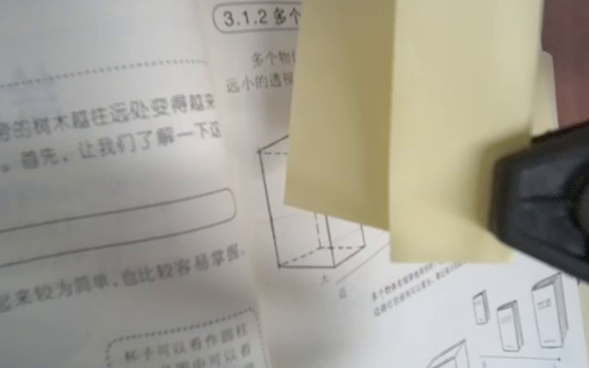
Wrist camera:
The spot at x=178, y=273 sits 10 cm from the camera.
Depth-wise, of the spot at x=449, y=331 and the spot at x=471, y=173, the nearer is the spot at x=471, y=173.
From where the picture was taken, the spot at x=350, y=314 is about 13 cm away.
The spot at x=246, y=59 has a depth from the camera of 12 cm.
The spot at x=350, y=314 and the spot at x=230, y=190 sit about 5 cm from each other.
